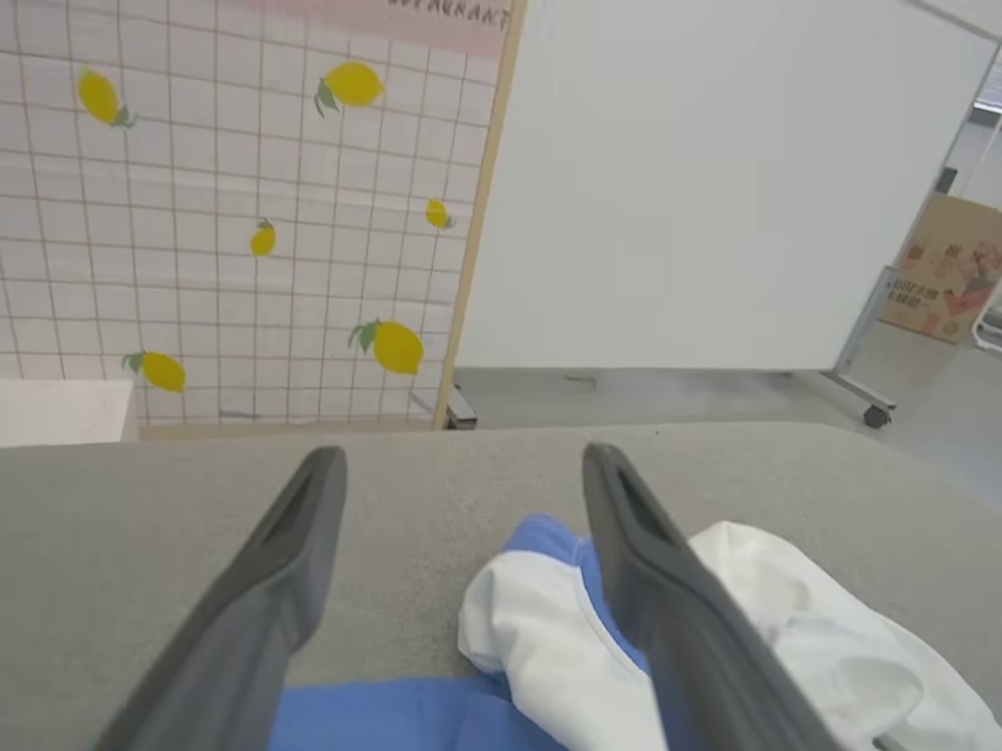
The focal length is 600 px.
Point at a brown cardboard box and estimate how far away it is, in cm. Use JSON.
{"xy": [980, 232], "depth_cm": 199.8}
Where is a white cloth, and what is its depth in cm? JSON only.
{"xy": [597, 687], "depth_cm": 21.3}
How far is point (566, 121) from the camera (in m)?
0.986
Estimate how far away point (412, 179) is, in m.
0.800
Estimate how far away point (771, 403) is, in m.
1.519
